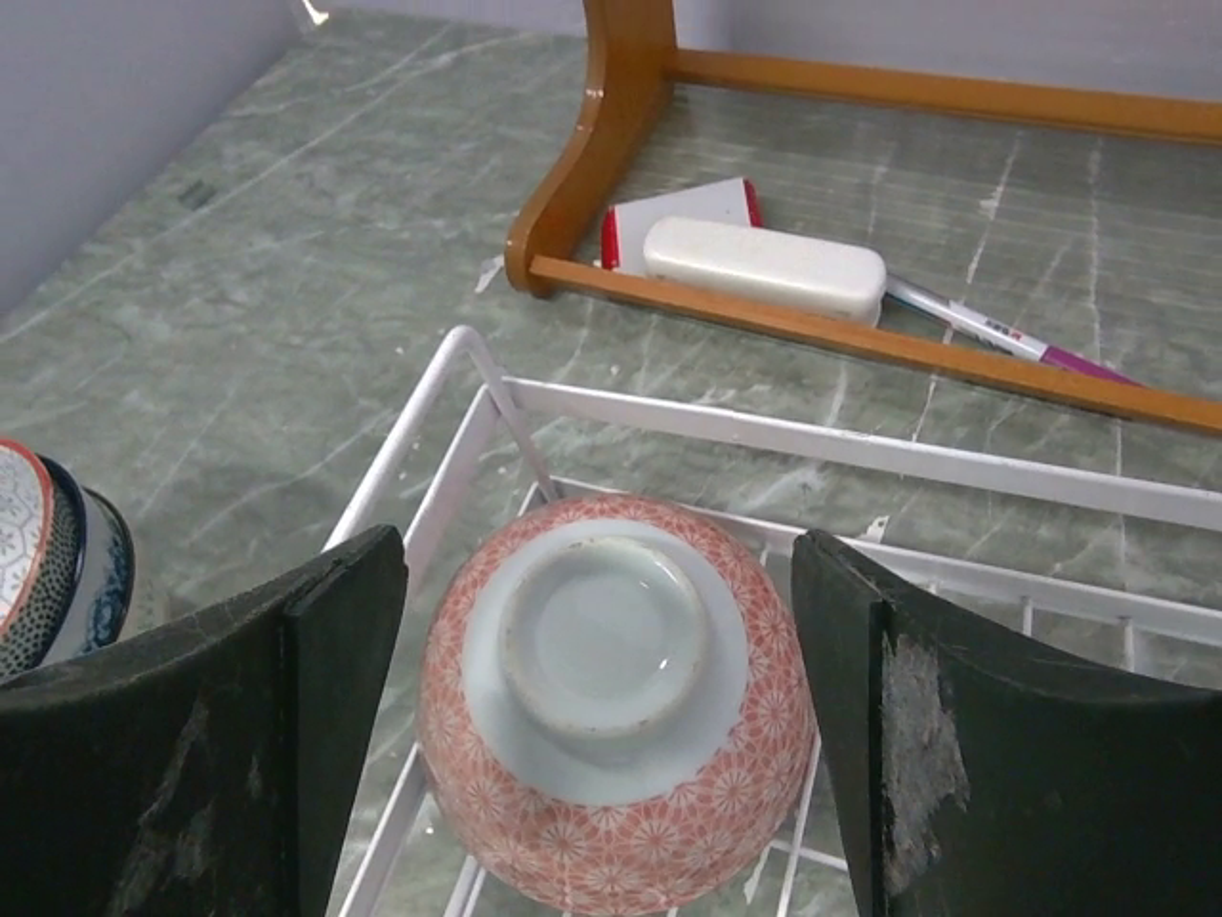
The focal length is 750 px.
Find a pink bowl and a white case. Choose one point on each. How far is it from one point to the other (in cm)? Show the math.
Pink bowl: pixel (611, 755), depth ≈ 16.5 cm
White case: pixel (764, 268), depth ≈ 31.4 cm
Difference across the image ≈ 15.7 cm
Depth difference = 31.4 - 16.5 = 14.9 cm
Straight-line distance = sqrt(difference across the image^2 + depth difference^2) = sqrt(15.7^2 + 14.9^2) = 21.6 cm
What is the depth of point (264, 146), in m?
0.49
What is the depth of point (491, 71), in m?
0.49
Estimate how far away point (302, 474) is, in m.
0.35
